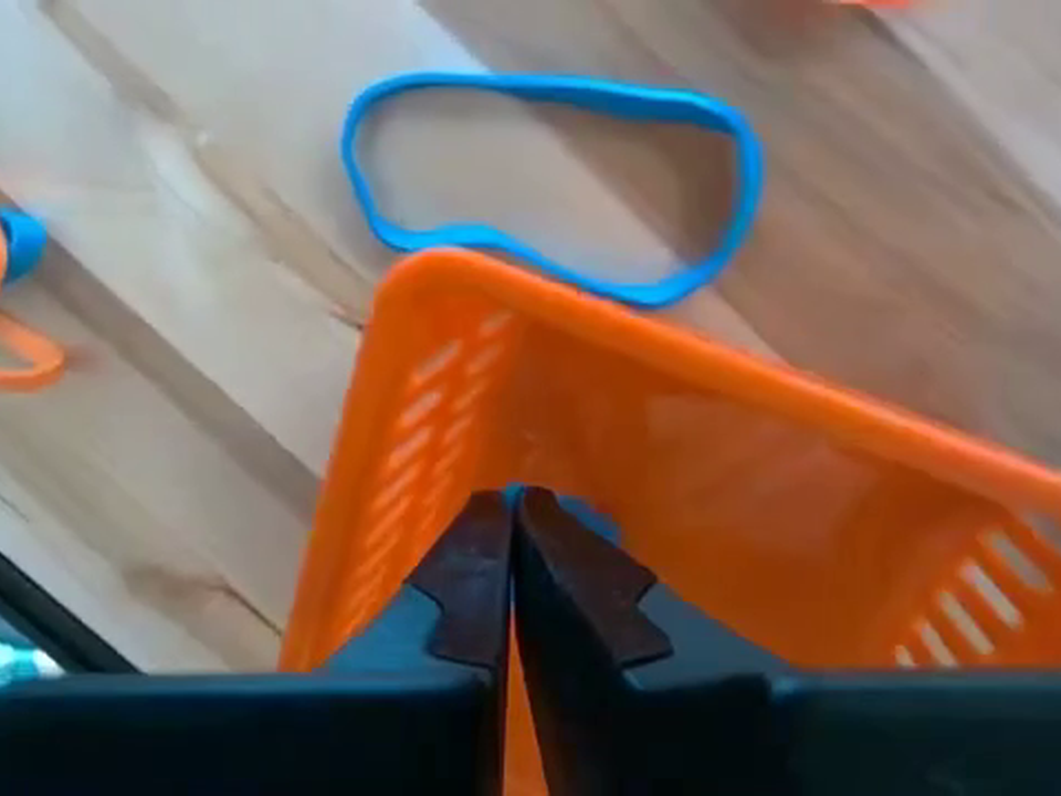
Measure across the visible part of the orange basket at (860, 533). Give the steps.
True size: about 7.3 cm
Edges: (332, 460), (1019, 458)
Size in pixels = sqrt((1019 - 332)^2 + (460 - 458)^2) = 687 px
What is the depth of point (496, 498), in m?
0.10
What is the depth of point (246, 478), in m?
0.17
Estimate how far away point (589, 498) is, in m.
0.14
